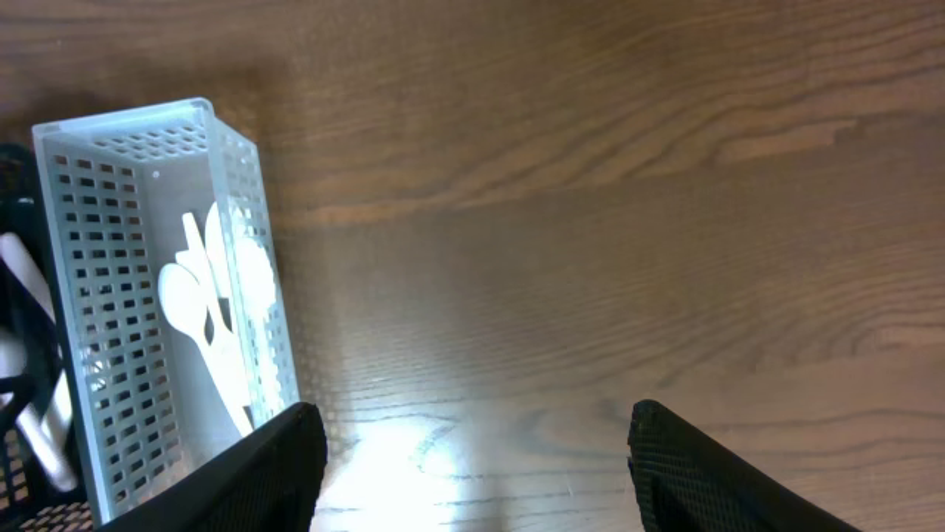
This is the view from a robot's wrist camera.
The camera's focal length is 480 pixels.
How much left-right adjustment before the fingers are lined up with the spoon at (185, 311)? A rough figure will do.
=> left by 24 cm
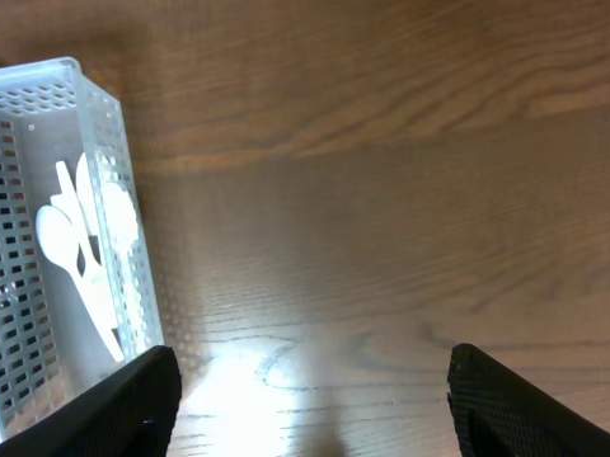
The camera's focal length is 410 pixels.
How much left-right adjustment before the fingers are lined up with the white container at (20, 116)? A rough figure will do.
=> left by 27 cm
